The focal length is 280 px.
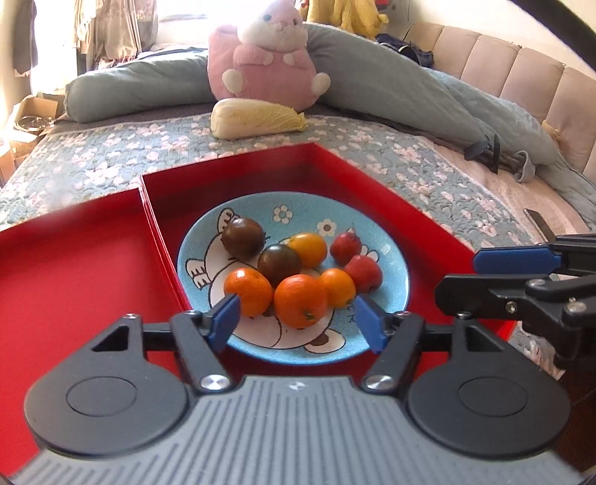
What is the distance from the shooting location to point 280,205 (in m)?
0.312

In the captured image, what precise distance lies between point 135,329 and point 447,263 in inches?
10.50

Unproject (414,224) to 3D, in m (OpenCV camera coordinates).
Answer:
(0.121, -0.011, 0.273)

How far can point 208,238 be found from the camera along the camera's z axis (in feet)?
0.850

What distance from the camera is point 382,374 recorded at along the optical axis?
62mm

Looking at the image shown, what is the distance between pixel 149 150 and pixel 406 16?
236.8 centimetres

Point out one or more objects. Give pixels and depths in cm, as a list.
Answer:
- blue plate (395, 261): 25.2 cm
- big orange (301, 306): 19.4 cm

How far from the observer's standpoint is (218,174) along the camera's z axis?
0.313 metres

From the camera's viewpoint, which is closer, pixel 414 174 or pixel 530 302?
pixel 530 302

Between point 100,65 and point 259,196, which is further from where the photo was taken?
point 100,65

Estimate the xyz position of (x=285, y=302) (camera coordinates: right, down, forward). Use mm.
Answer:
(-9, 48, 195)

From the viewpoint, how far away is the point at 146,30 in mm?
1492

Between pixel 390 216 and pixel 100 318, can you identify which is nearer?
pixel 100 318

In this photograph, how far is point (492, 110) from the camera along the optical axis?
71.1 cm

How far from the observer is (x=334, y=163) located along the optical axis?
0.346m

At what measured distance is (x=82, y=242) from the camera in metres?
0.241

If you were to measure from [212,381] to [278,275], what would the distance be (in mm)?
165

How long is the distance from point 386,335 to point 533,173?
95.6cm
